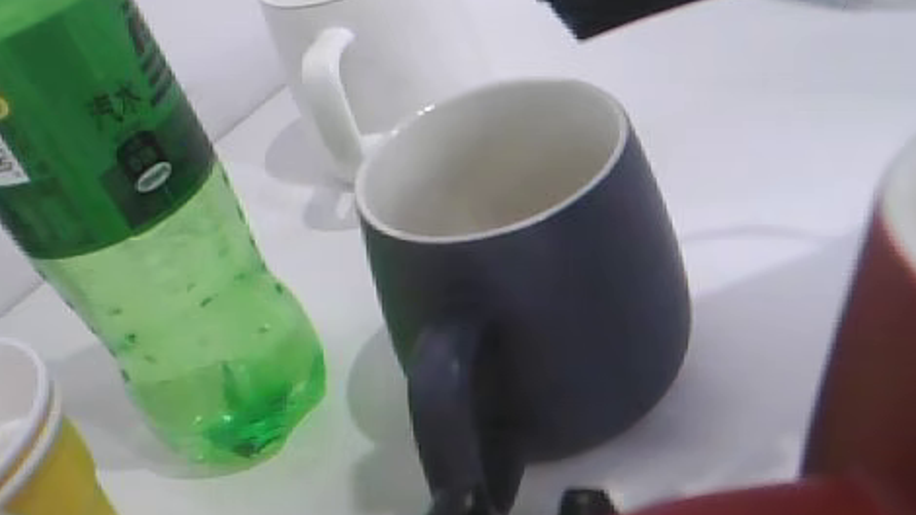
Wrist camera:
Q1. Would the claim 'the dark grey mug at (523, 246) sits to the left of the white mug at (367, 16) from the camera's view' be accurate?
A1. no

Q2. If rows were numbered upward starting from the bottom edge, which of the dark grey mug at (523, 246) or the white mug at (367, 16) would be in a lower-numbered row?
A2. the dark grey mug

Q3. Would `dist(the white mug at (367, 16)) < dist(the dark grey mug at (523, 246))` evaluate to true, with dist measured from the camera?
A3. no

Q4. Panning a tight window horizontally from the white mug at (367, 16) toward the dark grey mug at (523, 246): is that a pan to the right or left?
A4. right

